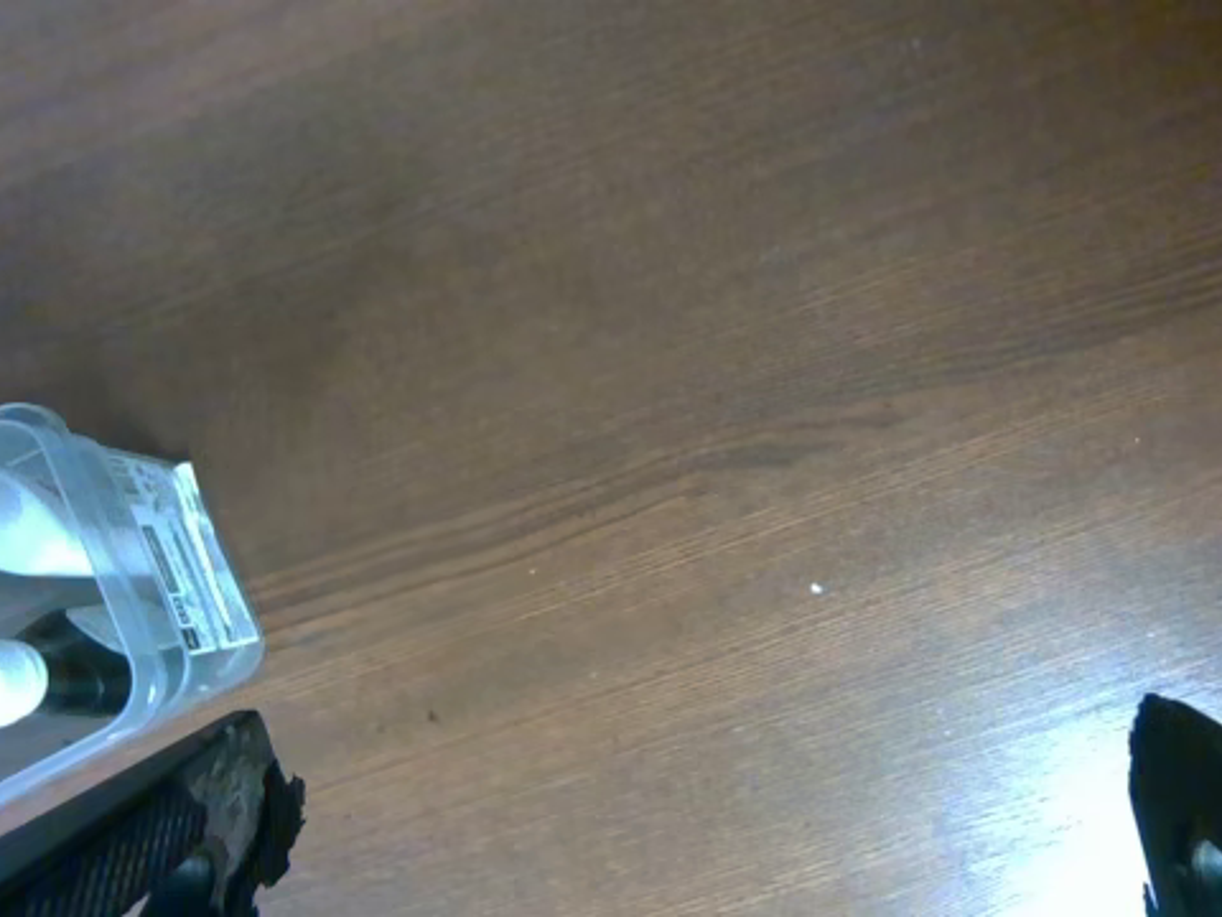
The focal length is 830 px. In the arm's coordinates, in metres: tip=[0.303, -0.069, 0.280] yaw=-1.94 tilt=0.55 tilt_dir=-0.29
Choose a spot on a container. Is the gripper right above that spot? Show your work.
Container: pixel (166, 612)
Spot straight below the gripper: (700, 609)
Offset right in the picture ~ -0.212 m
Offset up in the picture ~ -0.001 m
Picture right, in the arm's axes = (cos(yaw), sin(yaw)) = (cos(-1.94), sin(-1.94)) = (-0.361, -0.933)
Picture up, in the arm's axes = (-sin(yaw), cos(yaw)) = (0.933, -0.361)
Move = offset right * picture right + offset up * picture up = -0.212 * (-0.361, -0.933) + (-0.001) * (0.933, -0.361) = (0.076, 0.198) m
Target = tip + move = (0.303, -0.069) + (0.076, 0.198) = (0.379, 0.129) m
Distance to move = sqrt(0.076**2 + 0.198**2) = 0.212 m
Lined up (within 0.02 m)? 0.212 >= 0.02, so no
